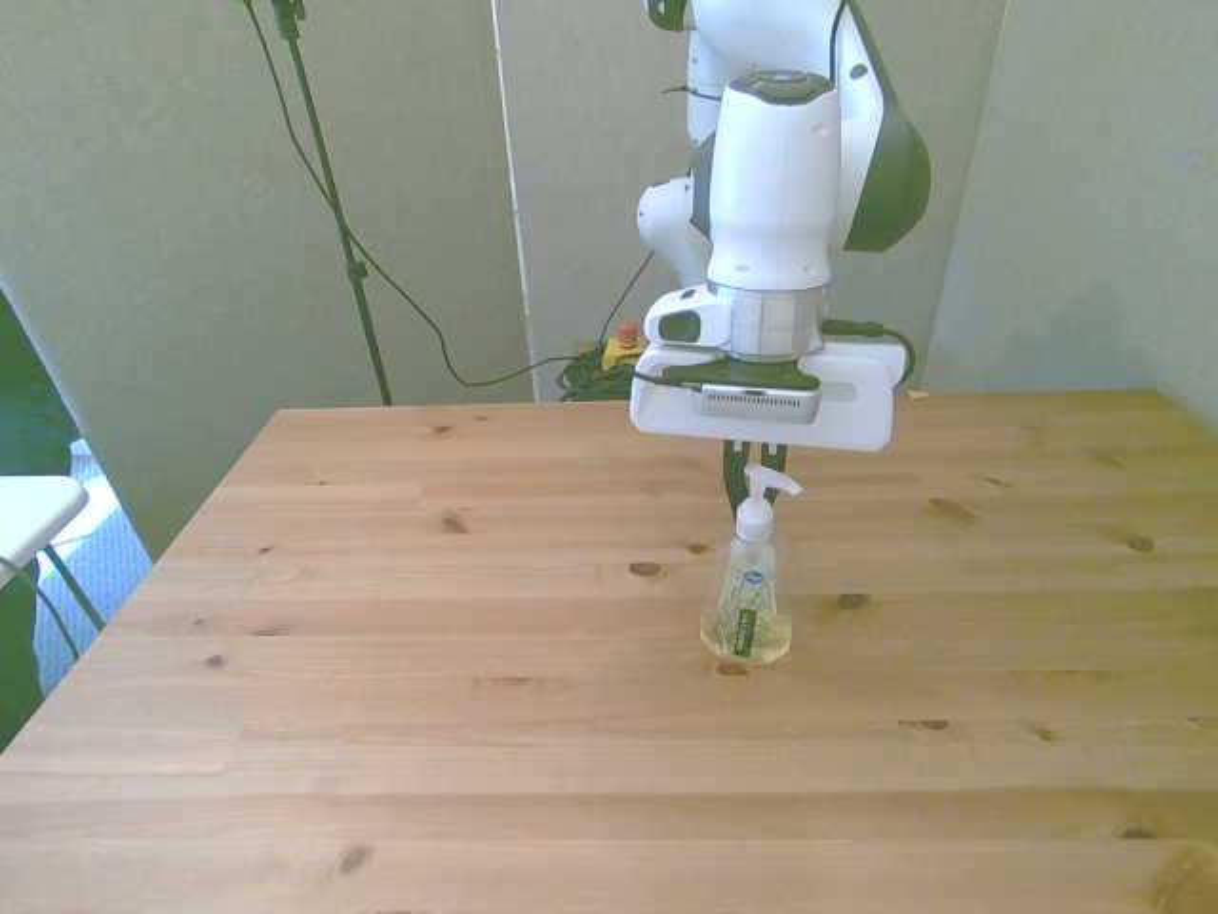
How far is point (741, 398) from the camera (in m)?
0.565
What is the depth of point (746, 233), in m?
0.492
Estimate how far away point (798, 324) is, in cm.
51.4
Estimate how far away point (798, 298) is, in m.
0.505
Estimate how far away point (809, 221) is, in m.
0.485
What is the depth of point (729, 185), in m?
0.487
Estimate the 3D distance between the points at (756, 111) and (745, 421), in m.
0.216
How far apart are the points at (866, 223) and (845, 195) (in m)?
0.028
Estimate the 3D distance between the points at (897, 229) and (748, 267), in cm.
14.4
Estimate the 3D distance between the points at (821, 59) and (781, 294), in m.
0.276
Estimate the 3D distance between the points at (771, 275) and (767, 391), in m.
0.095
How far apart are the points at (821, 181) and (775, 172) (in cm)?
3.2
